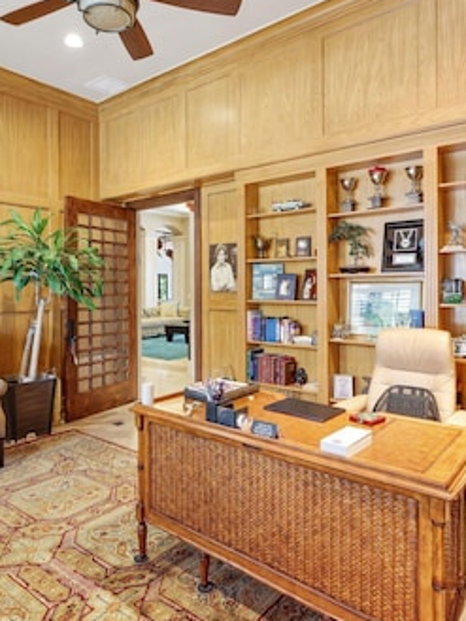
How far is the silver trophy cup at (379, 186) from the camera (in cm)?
342.6
